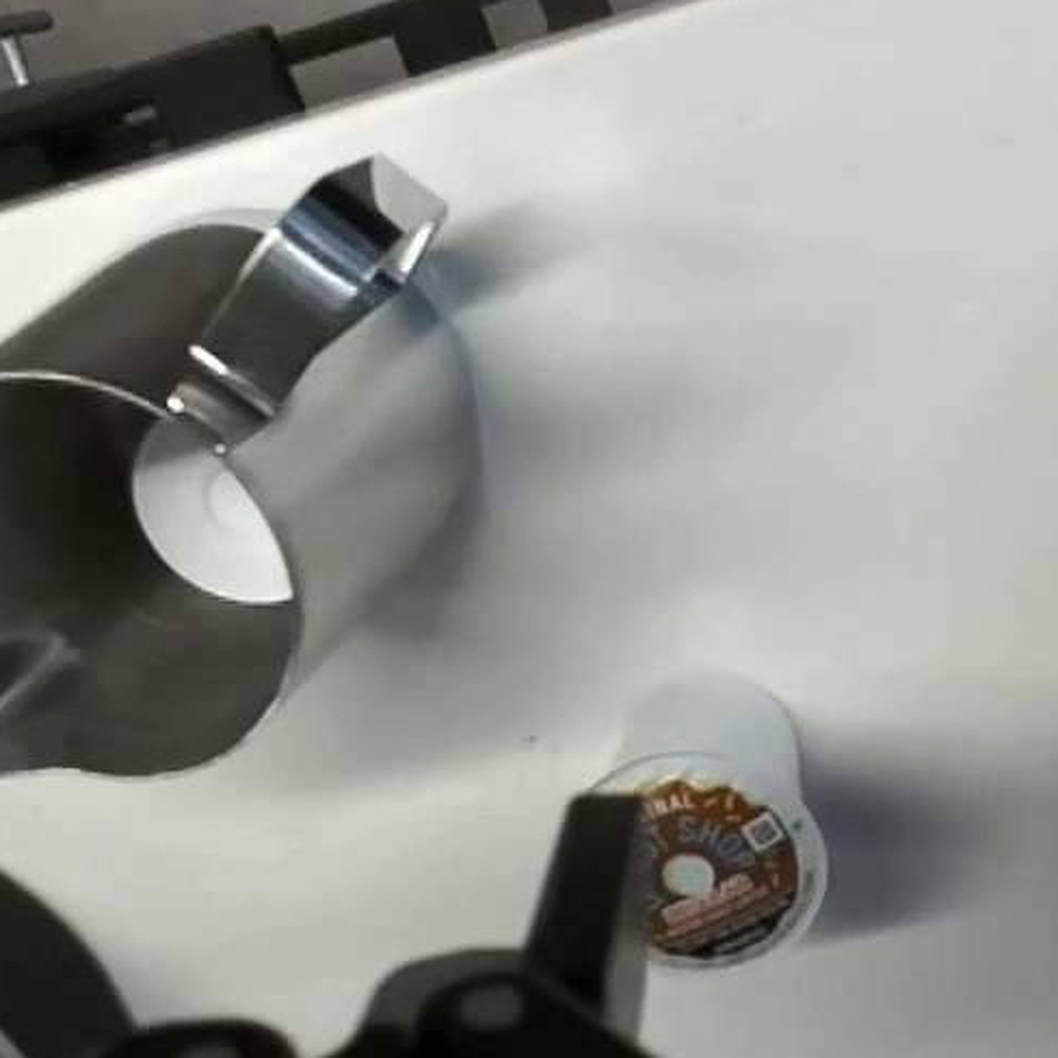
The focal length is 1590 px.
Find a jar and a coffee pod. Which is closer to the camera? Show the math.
Jar: at (379, 442), depth ≈ 25.8 cm
Coffee pod: at (721, 873), depth ≈ 29.3 cm
Comparison: 25.8 < 29.3
Closer to the camera: jar
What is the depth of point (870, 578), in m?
0.315
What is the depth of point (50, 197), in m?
0.292
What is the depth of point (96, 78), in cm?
39.8
